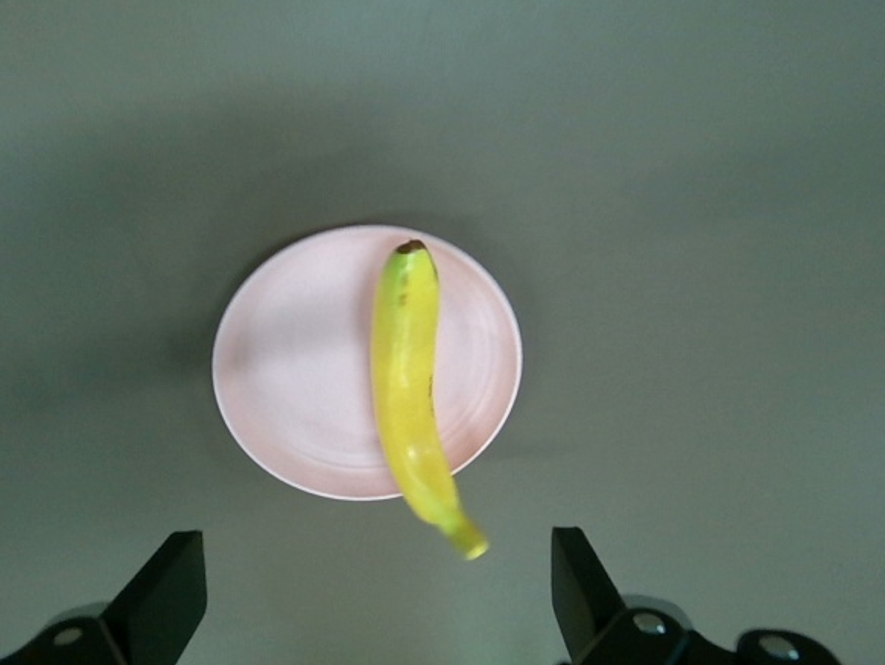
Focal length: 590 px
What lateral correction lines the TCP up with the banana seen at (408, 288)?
right: 0.007 m
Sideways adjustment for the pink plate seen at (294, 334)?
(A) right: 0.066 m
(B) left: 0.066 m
B
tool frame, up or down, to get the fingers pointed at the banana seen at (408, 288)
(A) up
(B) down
A
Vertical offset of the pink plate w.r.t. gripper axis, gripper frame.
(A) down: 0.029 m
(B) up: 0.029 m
B
